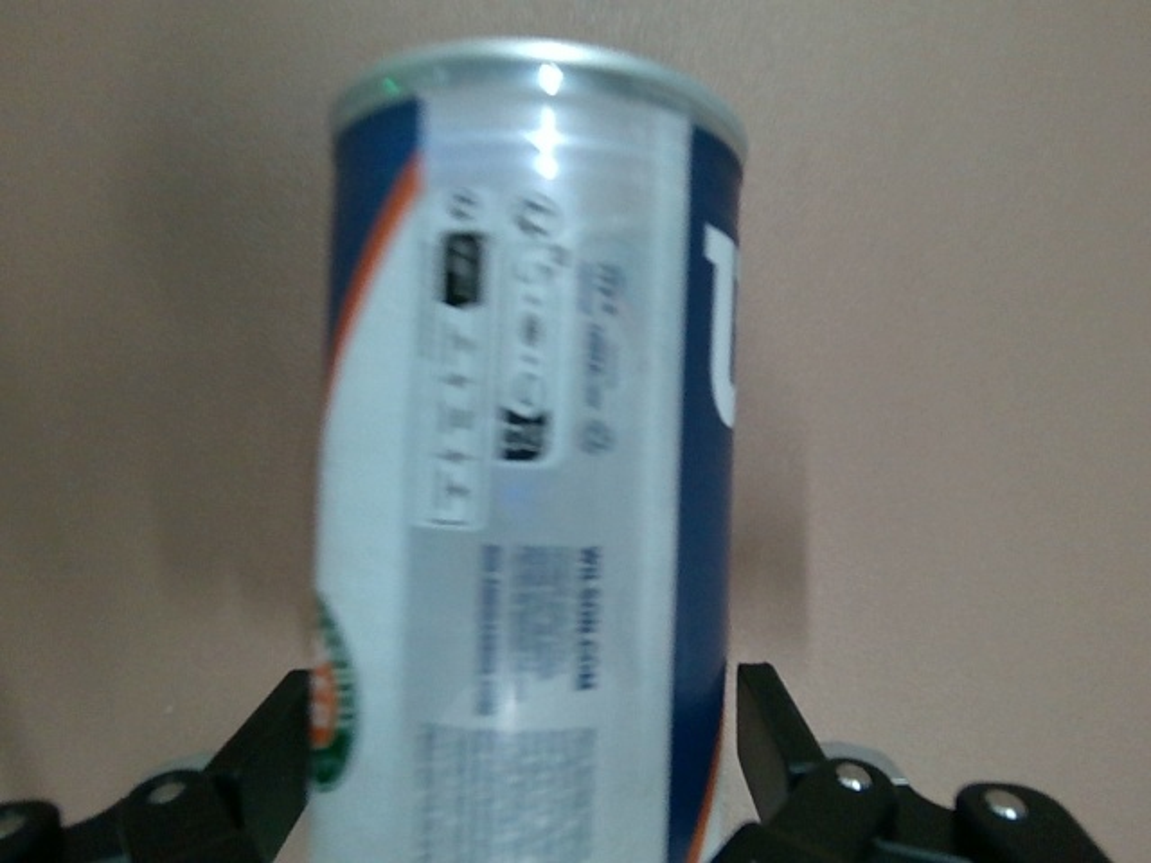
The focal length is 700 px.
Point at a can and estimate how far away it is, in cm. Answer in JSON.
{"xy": [526, 450], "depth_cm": 10.5}
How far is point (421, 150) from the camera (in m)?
0.105
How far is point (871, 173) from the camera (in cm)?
18.3
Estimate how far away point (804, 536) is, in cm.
17.9
